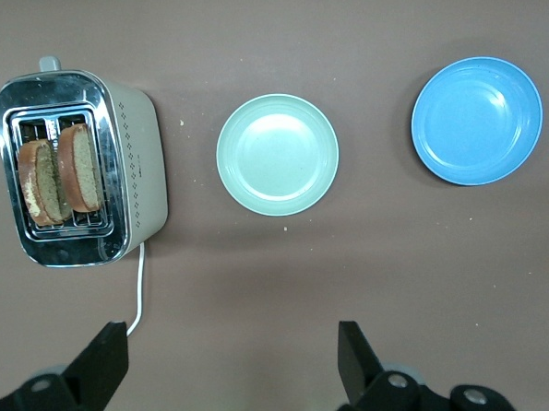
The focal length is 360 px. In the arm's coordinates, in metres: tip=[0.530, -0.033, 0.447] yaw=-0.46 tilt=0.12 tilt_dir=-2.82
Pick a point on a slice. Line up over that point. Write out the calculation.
Slice: at (39, 181)
Spot straight below the gripper: (272, 185)
Error right in the image ≈ -0.261 m
Error up in the image ≈ 0.039 m
Image right, in the arm's axes = (cos(yaw), sin(yaw)) = (cos(-0.46), sin(-0.46)) = (0.896, -0.444)
Image up, in the arm's axes = (-sin(yaw), cos(yaw)) = (0.444, 0.896)
Move = error right * image right + error up * image up = -0.261 * (0.896, -0.444) + 0.039 * (0.444, 0.896) = (-0.217, 0.151) m
New position = tip + move = (0.530, -0.033) + (-0.217, 0.151) = (0.313, 0.118) m
Length of the move = sqrt((-0.217)^2 + 0.151^2) = 0.264 m
Lined up already (within 0.02 m)? 0.264 >= 0.02, so no
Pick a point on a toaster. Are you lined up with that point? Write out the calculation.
Toaster: at (43, 102)
Spot straight below the gripper: (272, 185)
Error right in the image ≈ -0.271 m
Error up in the image ≈ 0.132 m
Image right, in the arm's axes = (cos(yaw), sin(yaw)) = (cos(-0.46), sin(-0.46)) = (0.896, -0.444)
Image up, in the arm's axes = (-sin(yaw), cos(yaw)) = (0.444, 0.896)
Move = error right * image right + error up * image up = -0.271 * (0.896, -0.444) + 0.132 * (0.444, 0.896) = (-0.184, 0.239) m
New position = tip + move = (0.530, -0.033) + (-0.184, 0.239) = (0.346, 0.206) m
Length of the move = sqrt((-0.184)^2 + 0.239^2) = 0.302 m
Lined up (within 0.02 m)? 0.302 >= 0.02, so no
